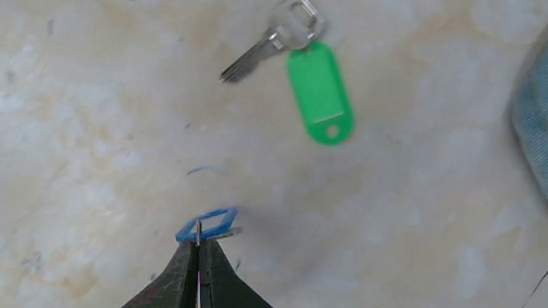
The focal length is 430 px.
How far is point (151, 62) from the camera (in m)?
0.203
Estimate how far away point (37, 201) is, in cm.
21.1
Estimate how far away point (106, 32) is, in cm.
20.4
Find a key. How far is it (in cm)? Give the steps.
Position in the image: (295, 21)
Opposite edges: (222, 82), (315, 7)
Apparent span = √((315 - 222)² + (82 - 7)²) = 119 px
True span ≈ 5.4 cm
Depth = focal length × true span / apparent span = 430 × 5.4 / 119 = 19.5 cm
